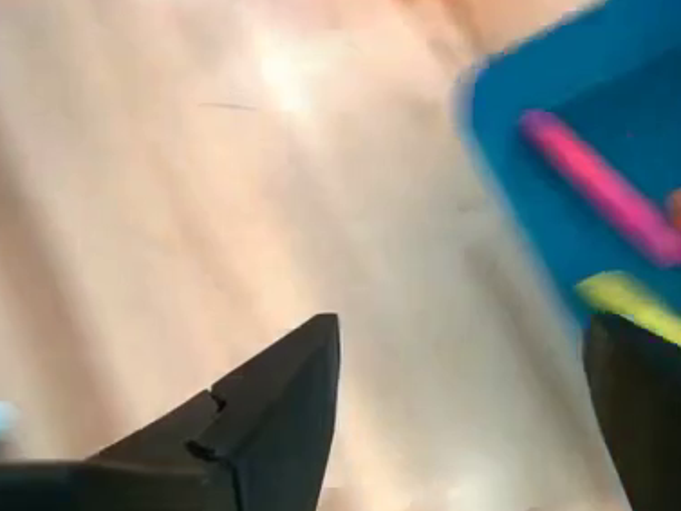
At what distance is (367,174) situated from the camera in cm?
27.1

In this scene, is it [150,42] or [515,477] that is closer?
[515,477]

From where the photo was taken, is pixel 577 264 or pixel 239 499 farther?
pixel 577 264

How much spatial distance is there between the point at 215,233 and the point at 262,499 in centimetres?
22.8

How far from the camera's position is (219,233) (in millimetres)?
288

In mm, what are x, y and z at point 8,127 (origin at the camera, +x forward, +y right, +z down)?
(323, -170, -67)

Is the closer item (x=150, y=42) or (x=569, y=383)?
(x=569, y=383)

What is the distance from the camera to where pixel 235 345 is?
0.927ft

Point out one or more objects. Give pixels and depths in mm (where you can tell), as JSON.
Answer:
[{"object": "yellow marker", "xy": [665, 329]}, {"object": "bin", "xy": [618, 27], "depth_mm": 201}]

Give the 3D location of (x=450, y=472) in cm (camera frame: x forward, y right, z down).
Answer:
(25.3, 4.8, 9.4)

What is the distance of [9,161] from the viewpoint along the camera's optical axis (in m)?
0.321

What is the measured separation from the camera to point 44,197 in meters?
0.314

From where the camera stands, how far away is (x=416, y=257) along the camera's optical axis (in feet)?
0.862

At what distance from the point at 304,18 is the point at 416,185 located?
0.326ft

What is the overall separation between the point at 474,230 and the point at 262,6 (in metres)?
0.152

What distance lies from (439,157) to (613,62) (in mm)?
83

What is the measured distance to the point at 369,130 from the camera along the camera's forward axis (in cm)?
27.2

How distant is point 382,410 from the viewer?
0.263m
